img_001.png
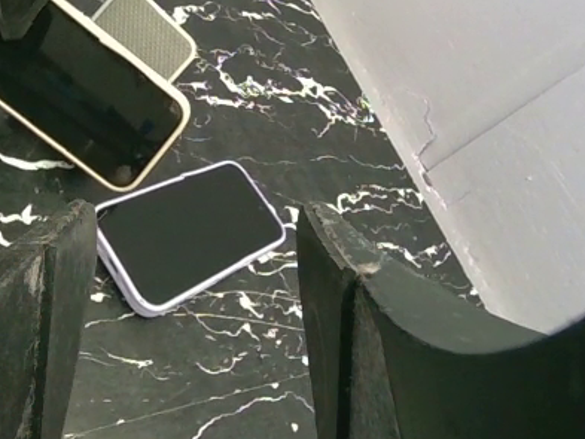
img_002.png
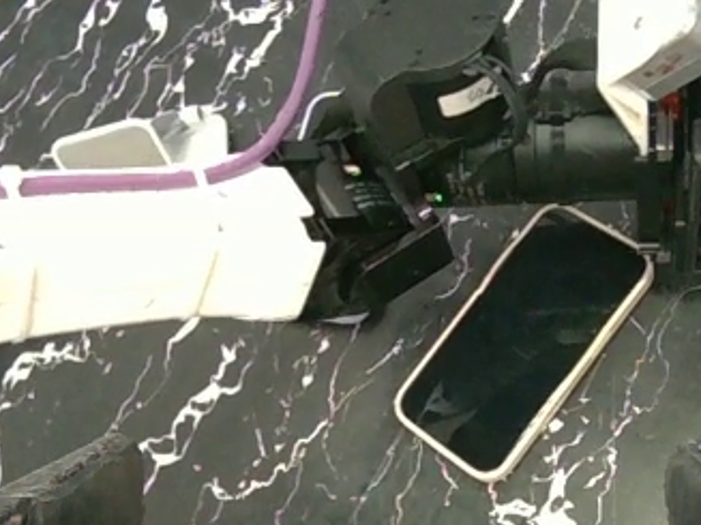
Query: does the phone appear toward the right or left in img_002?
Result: right
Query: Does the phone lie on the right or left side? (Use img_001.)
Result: left
